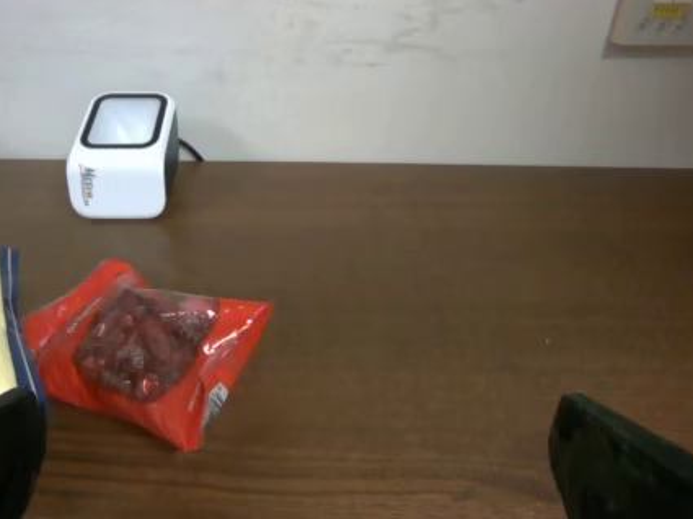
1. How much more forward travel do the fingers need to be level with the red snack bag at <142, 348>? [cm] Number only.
16.5
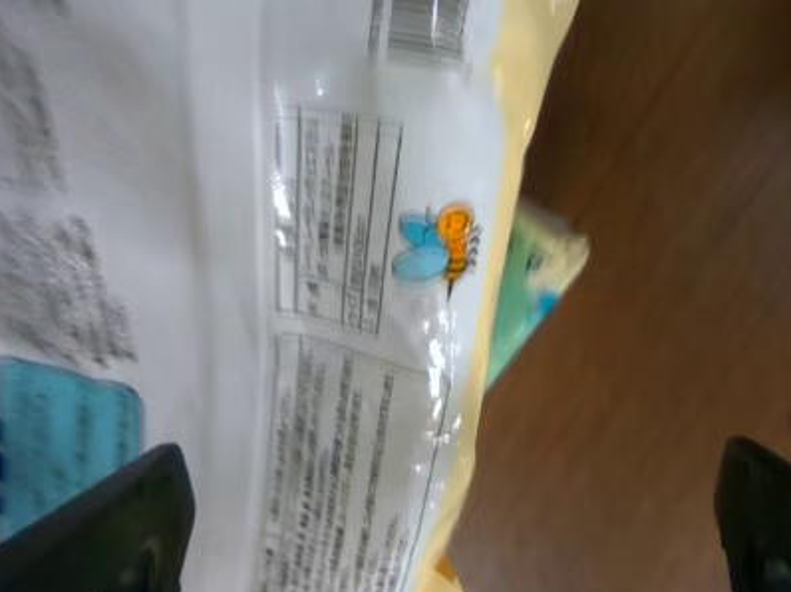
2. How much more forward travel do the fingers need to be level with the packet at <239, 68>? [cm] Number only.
3.1
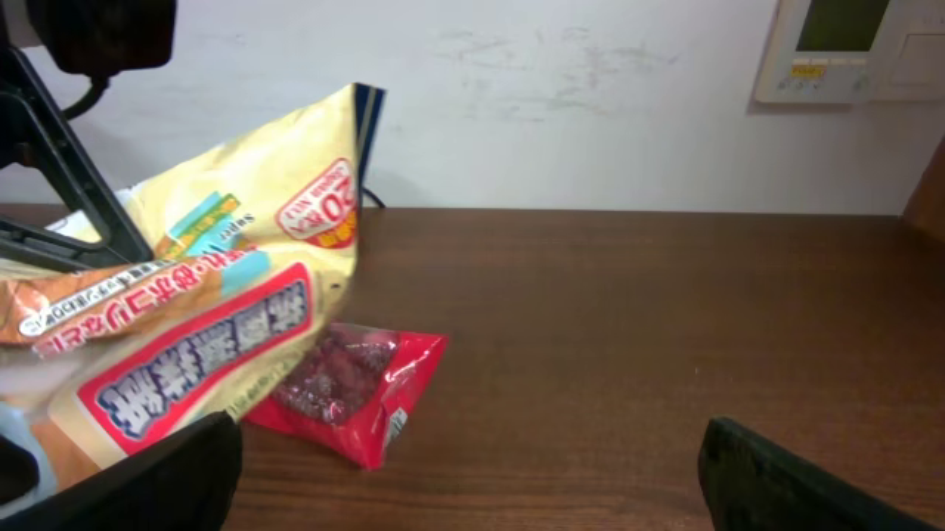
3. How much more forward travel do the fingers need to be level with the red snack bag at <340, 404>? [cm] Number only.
14.9
